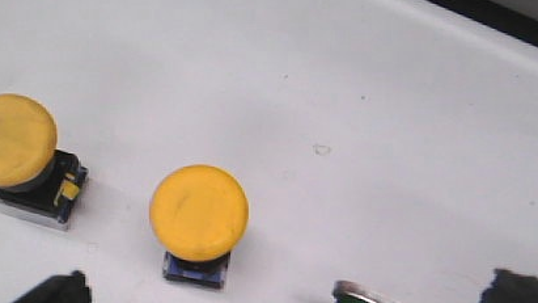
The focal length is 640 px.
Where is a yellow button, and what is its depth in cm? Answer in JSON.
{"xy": [199, 203], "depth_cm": 24.7}
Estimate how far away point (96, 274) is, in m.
0.306
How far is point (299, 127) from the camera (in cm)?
34.4
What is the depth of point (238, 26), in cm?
36.3
